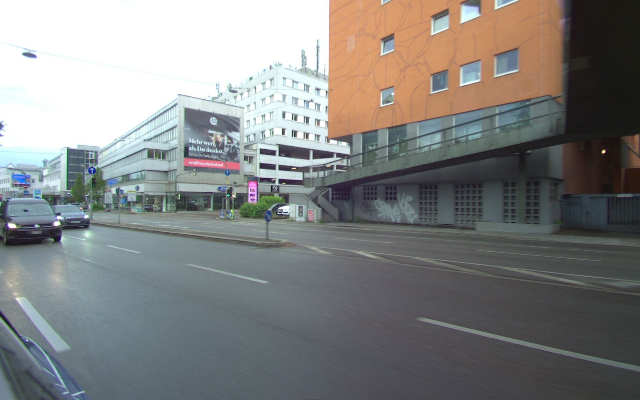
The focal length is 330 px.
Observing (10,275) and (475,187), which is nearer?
(10,275)

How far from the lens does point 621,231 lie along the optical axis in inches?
704

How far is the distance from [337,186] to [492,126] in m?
11.3

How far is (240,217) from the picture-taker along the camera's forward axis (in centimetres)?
3750

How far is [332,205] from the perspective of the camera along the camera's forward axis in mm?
30189

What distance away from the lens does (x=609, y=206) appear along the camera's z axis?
18260mm

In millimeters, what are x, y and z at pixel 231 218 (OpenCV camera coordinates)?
(-8235, 1842, 32643)

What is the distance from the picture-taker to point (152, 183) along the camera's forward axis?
56089 mm

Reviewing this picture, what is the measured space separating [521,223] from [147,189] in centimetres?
5430

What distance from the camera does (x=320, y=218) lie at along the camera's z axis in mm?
27407

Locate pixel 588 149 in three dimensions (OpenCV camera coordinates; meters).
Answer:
(20.05, -3.54, 24.37)

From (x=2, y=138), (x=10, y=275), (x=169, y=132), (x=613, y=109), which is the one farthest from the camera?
(x=169, y=132)

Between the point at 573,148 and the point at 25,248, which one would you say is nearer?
the point at 25,248

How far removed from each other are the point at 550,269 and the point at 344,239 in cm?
820

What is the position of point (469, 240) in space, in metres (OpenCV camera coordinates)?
(6.98, 1.81, 15.05)

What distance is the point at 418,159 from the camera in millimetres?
19921

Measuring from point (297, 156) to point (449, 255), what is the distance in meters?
69.2

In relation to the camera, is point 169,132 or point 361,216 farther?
point 169,132

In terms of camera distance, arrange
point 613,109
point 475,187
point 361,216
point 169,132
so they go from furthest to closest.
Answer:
point 169,132 → point 361,216 → point 475,187 → point 613,109

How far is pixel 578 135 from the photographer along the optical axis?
15168 millimetres

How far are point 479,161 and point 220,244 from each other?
16.4 meters

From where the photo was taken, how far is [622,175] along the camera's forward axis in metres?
27.1

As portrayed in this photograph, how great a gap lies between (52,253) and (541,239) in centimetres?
1885
